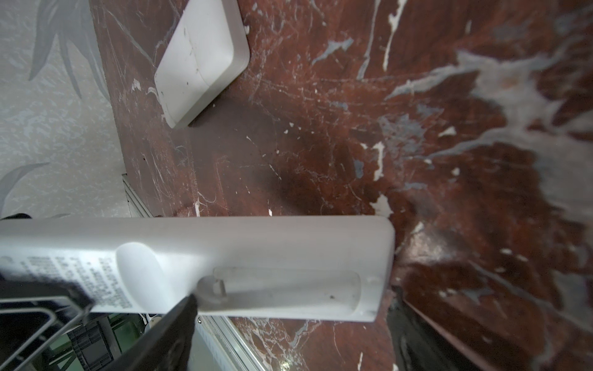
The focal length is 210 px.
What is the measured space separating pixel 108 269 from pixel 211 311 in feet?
0.154

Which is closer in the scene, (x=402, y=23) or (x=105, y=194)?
(x=402, y=23)

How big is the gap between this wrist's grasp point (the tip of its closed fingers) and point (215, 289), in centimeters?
3.2

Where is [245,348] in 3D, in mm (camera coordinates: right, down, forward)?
(-53, 184, 254)

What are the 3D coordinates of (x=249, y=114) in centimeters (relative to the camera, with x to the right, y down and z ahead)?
(-2.8, -4.8, 14.8)

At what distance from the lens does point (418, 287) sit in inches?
3.72

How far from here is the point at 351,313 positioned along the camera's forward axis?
0.289 feet

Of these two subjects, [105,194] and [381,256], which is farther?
[105,194]

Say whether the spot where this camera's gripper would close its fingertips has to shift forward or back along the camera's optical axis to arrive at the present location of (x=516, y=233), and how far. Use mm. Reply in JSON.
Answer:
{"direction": "back", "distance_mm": 26}

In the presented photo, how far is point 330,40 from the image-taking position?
0.097 meters

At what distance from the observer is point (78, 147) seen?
0.494 m

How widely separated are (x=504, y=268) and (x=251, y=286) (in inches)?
3.66

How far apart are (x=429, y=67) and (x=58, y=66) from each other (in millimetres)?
663

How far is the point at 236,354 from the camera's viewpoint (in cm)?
28.0

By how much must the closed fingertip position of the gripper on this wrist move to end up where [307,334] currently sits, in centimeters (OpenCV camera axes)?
(1.5, 5.5, 6.6)

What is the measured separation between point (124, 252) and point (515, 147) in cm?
14.5

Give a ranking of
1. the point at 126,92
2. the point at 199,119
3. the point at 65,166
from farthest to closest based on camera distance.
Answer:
the point at 65,166
the point at 126,92
the point at 199,119

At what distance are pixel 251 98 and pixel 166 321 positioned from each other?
123mm

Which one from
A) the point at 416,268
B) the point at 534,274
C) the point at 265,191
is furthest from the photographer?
the point at 265,191

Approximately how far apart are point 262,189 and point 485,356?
0.453 ft

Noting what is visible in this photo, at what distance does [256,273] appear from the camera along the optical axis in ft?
0.280

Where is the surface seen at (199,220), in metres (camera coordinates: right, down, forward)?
(-0.040, 0.014, 0.093)

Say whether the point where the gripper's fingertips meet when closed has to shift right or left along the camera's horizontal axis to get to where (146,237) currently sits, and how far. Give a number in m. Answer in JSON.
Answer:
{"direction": "left", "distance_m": 0.058}

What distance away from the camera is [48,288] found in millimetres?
94

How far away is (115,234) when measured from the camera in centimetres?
8.8

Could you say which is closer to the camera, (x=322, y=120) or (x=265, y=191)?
(x=322, y=120)

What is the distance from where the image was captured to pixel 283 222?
8.9 centimetres
